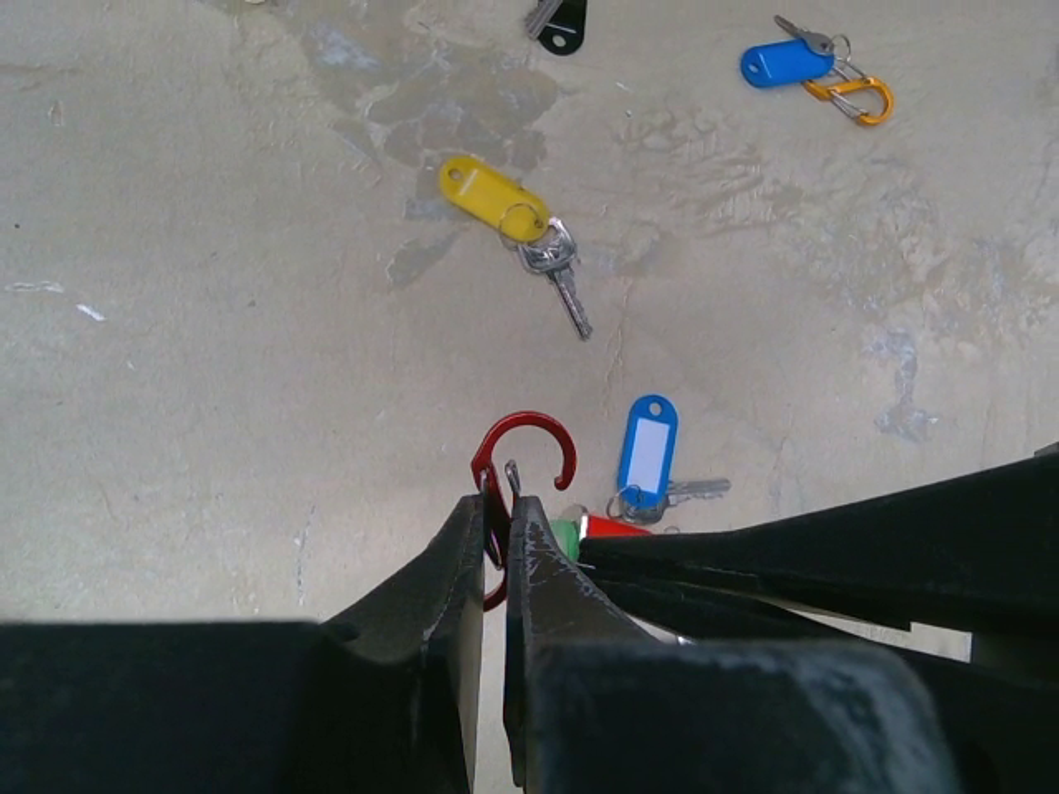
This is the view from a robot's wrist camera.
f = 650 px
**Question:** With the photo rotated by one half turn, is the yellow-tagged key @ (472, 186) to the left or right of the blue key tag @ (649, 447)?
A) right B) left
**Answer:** A)

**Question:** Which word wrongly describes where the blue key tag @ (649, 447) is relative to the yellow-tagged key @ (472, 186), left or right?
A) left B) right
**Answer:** A)

